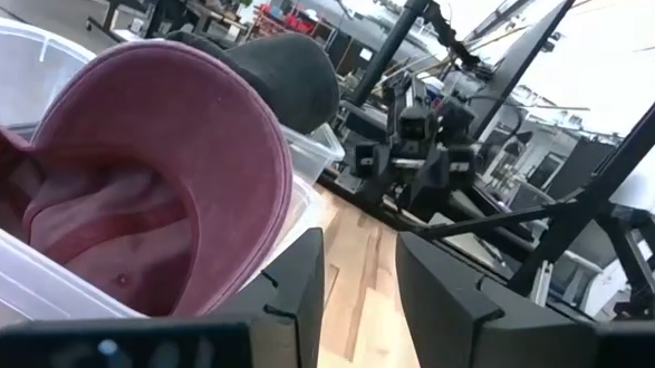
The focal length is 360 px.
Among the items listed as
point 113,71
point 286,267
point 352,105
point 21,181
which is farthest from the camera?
point 352,105

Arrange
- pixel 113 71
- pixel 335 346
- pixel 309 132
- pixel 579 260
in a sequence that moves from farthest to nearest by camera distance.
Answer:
pixel 579 260, pixel 309 132, pixel 335 346, pixel 113 71

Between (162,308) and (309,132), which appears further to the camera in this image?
(309,132)

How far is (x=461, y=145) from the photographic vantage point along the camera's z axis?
0.548m

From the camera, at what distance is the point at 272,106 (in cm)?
43.8

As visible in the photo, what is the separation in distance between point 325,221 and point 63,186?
40.5 cm

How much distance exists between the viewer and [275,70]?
0.450 metres

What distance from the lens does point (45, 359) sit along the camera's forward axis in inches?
1.44

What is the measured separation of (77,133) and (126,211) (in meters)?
0.052

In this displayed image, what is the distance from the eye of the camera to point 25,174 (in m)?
0.248

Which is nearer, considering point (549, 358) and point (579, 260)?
point (549, 358)

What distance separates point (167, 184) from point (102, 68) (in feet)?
0.240

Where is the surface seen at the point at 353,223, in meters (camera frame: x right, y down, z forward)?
(0.046, 0.071, 0.653)

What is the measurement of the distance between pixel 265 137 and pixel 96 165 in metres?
0.122

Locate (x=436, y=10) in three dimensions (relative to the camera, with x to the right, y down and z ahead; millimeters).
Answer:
(309, -491, 1011)

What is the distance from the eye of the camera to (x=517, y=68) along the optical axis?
98.0 centimetres

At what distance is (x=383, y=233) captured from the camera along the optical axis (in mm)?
681

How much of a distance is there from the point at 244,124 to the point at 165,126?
2.06 inches

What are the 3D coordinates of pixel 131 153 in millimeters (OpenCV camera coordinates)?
(-118, -19, 218)

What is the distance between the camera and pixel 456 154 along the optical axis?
540 mm

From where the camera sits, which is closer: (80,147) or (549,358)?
(549,358)

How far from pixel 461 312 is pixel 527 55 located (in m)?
1.096

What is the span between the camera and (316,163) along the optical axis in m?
0.413
